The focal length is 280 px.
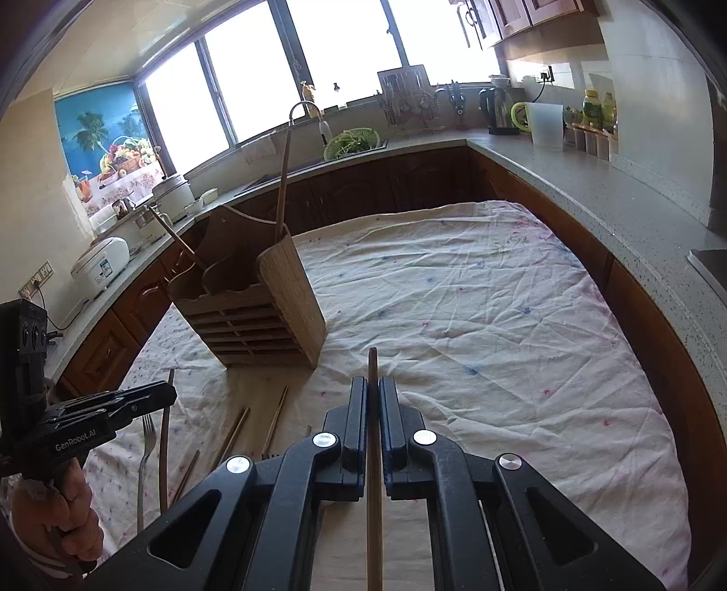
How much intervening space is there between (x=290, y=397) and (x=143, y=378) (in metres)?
0.328

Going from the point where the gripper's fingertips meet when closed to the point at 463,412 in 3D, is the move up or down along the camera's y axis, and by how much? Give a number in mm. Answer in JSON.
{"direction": "down", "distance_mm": 48}

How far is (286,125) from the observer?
1.511 metres

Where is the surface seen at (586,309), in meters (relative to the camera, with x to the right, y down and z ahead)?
(0.242, -0.003, 0.244)

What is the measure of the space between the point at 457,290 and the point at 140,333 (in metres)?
1.224

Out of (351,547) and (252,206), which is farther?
(252,206)

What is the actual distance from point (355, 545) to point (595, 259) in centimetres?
47.6

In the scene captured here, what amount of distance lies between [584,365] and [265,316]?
31.0cm

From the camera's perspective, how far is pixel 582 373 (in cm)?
19.7

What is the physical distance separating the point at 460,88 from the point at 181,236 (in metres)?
1.692

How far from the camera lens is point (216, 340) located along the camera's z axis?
299 mm

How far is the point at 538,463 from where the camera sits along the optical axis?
15.9 centimetres

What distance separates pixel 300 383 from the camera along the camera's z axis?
0.942ft

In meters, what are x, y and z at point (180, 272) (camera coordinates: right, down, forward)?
(-0.946, -0.200, 1.164)

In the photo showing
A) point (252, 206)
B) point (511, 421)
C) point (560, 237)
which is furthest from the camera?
point (252, 206)

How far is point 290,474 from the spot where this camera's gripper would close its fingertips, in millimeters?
72

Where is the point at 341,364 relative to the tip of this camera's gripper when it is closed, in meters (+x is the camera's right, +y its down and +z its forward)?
(-0.031, 0.020, 0.165)

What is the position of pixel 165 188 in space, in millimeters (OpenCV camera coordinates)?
(-1305, -788, 1310)

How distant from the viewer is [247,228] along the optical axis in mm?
263

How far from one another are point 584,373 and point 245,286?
0.352 m

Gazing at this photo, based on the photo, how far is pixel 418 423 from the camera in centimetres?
8.7

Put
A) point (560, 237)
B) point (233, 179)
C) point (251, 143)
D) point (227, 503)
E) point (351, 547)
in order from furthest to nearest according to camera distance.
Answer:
point (233, 179) → point (251, 143) → point (560, 237) → point (351, 547) → point (227, 503)

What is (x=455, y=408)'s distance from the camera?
22.0 centimetres

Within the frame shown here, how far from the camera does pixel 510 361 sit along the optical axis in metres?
0.236

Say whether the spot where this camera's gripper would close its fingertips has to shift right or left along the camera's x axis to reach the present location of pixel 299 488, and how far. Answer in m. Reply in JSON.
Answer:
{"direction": "left", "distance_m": 0.018}

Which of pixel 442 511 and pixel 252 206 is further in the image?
pixel 252 206

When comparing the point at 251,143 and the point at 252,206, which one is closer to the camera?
the point at 252,206
